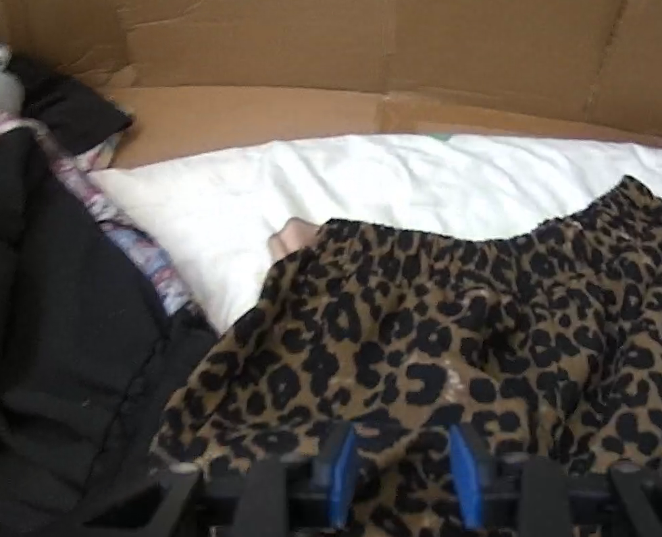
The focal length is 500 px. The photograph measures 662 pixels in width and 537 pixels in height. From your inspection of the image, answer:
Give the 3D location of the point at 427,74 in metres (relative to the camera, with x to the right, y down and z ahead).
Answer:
(0.090, -0.194, 0.464)

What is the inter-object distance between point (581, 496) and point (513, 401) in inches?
6.92

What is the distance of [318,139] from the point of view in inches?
17.53

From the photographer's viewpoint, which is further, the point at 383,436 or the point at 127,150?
the point at 127,150

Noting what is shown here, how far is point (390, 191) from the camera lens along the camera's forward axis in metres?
0.397

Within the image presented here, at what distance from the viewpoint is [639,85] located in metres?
0.380

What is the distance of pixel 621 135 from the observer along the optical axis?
16.84 inches

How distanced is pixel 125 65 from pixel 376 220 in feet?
1.118

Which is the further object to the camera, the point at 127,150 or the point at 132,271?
the point at 127,150

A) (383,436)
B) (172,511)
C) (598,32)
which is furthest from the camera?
(598,32)

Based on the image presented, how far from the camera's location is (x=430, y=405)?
9.99 inches

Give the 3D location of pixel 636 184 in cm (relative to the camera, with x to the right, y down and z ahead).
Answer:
(24.4, -7.4, 34.7)

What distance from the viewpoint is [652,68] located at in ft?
1.175

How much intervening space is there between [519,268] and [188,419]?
8.85 inches

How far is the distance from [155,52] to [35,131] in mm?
183

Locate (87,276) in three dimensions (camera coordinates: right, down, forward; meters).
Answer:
(-0.163, 0.002, 0.305)

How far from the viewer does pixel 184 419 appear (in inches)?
10.14

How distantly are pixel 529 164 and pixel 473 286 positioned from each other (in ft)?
0.537

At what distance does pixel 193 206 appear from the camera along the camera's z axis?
399mm

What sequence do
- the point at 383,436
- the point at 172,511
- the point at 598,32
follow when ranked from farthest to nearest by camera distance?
the point at 598,32 → the point at 383,436 → the point at 172,511

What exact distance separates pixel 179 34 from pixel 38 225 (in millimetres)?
251

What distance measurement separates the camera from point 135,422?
0.256 meters

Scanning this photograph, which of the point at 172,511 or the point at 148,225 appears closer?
the point at 172,511
